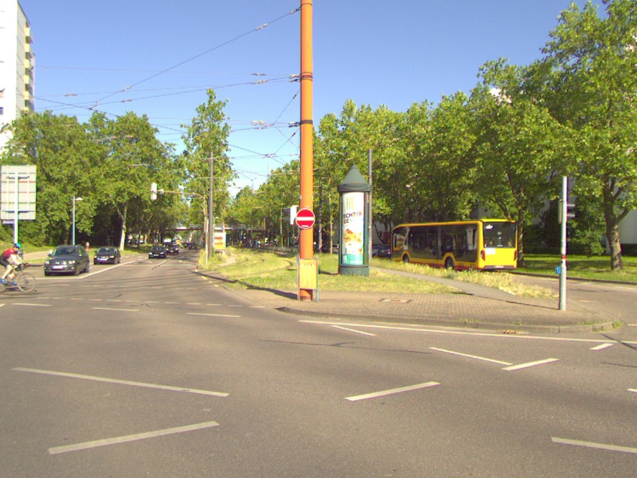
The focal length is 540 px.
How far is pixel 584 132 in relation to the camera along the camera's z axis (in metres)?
30.2

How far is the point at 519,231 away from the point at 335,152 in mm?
31648

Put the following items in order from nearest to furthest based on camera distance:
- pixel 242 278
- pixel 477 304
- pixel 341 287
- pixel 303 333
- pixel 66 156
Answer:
pixel 303 333 < pixel 477 304 < pixel 341 287 < pixel 242 278 < pixel 66 156

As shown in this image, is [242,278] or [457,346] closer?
[457,346]

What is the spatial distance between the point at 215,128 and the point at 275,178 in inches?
1288

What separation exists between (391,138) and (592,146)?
26.3 meters

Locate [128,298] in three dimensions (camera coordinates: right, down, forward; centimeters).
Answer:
(-567, 170, 1555)

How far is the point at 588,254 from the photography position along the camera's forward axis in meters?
49.3

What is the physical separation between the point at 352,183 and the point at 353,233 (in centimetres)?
232

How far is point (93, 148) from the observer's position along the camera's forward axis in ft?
237

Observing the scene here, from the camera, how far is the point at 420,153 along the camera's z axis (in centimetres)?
4236

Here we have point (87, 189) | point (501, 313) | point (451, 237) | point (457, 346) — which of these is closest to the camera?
point (457, 346)

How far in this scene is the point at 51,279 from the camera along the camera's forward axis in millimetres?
22261

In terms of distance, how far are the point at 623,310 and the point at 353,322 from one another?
25.2 feet

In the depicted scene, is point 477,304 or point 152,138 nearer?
point 477,304

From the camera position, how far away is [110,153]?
239 feet

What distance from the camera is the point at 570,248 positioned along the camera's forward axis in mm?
60465

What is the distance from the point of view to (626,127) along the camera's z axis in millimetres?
30184

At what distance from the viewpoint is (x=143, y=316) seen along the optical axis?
1135 centimetres

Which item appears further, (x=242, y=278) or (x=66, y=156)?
(x=66, y=156)

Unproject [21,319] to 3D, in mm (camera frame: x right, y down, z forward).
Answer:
(-6173, 1608, 10543)

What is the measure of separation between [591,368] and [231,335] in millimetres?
5418

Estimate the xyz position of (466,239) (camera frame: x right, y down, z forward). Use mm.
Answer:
(9001, 38, 35054)
